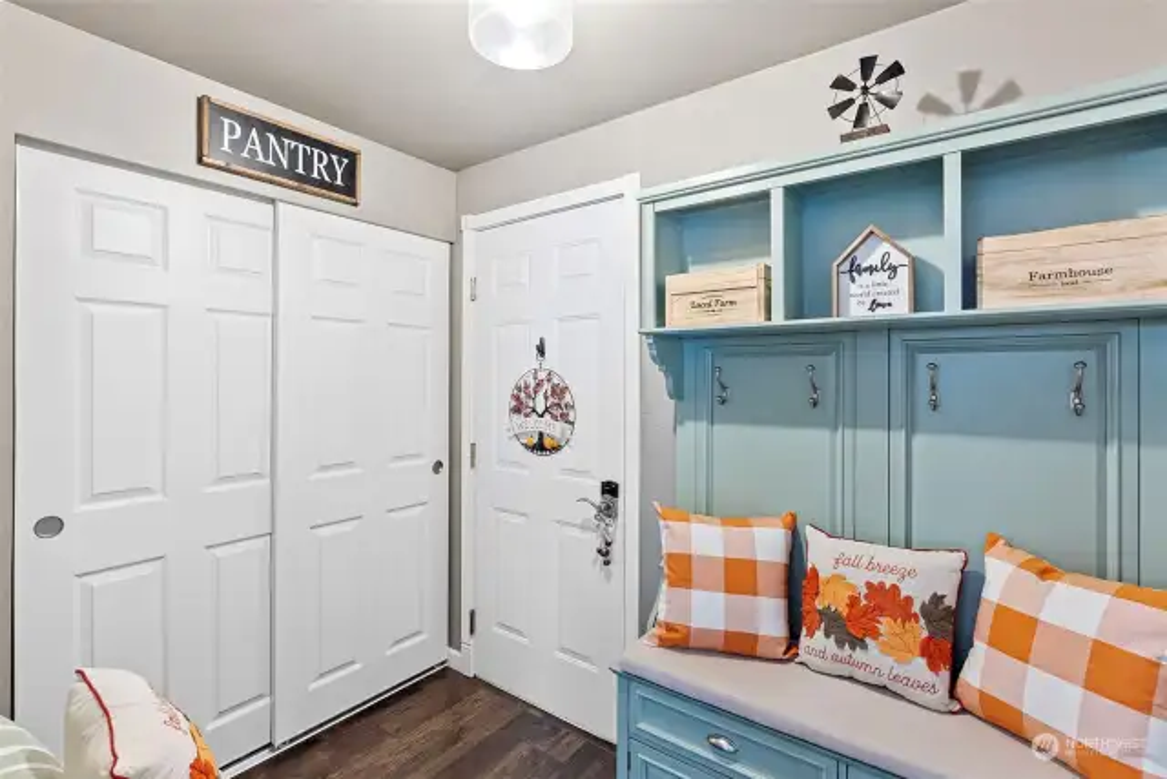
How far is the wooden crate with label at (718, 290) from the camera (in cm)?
176.1
